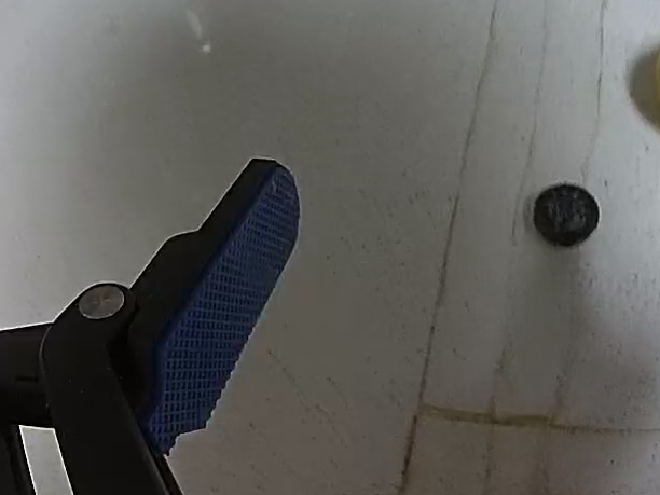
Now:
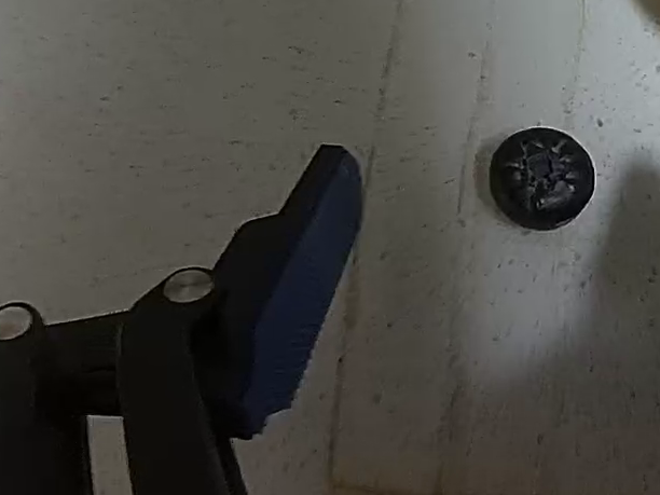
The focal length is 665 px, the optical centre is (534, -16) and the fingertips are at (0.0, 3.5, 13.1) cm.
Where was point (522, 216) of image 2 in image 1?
[553, 237]
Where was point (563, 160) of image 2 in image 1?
[579, 202]
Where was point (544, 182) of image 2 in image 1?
[566, 216]
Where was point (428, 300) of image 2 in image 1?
[491, 289]
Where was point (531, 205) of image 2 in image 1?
[558, 229]
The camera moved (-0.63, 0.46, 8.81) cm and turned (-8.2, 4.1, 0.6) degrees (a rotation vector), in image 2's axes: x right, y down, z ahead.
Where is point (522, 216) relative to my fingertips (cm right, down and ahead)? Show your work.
Same point in image 1: (553, 237)
Lens distortion: too large to triangulate
Estimated depth ≈ 13.5 cm
Right of the camera ≈ -0.3 cm
Down from the camera ≈ 4.9 cm
From the fingertips = (right, down, depth) − fingertips = (-0.3, 4.9, 13.5) − (0.0, 3.5, 13.1) = (-0.3, 1.4, 0.4) cm
Would closing now pinch that exact spot? maybe
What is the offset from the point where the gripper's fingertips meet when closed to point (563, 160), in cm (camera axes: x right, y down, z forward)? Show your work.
Same point in image 1: (579, 202)
Lens distortion: too large to triangulate
Estimated depth ≈ 13.8 cm
Right of the camera = (x − centre x) × depth ÷ focal length = (563 − 534) × 13.8 ÷ 665 = 0.6 cm
Down from the camera = (y − centre y) × depth ÷ focal length = (160 − (-16)) × 13.8 ÷ 665 = 3.7 cm
From the fingertips = (right, down, depth) − fingertips = (0.6, 3.7, 13.8) − (0.0, 3.5, 13.1) = (0.6, 0.2, 0.7) cm
Would closing now pinch that exact spot? maybe
